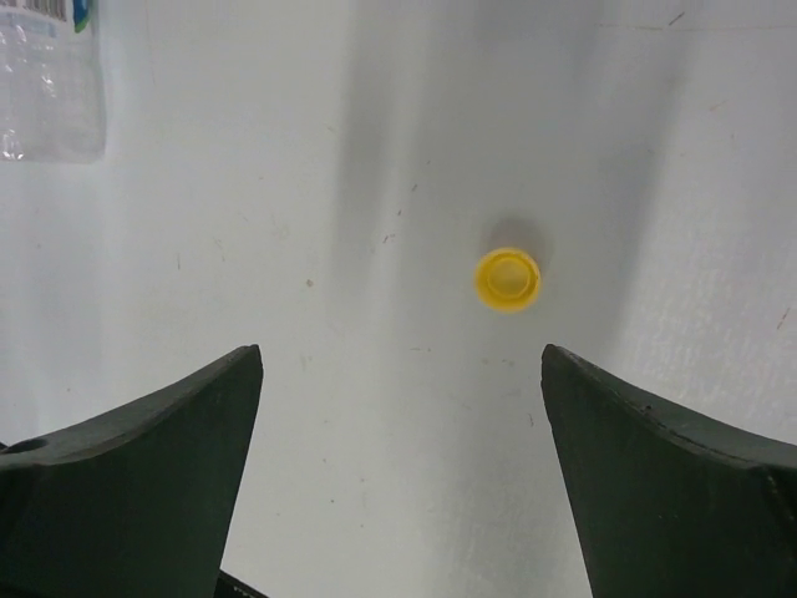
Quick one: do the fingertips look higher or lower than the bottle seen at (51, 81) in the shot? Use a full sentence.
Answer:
In the shot, the fingertips appear lower than the bottle seen at (51, 81).
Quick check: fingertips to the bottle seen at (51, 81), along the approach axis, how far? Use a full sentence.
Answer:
The remaining forward travel before the fingers are even with the bottle seen at (51, 81) is 10.1 in.
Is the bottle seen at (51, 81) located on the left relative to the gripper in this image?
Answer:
Yep
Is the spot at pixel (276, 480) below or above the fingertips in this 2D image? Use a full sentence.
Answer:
In the 2D image, the spot at pixel (276, 480) is below the fingertips.
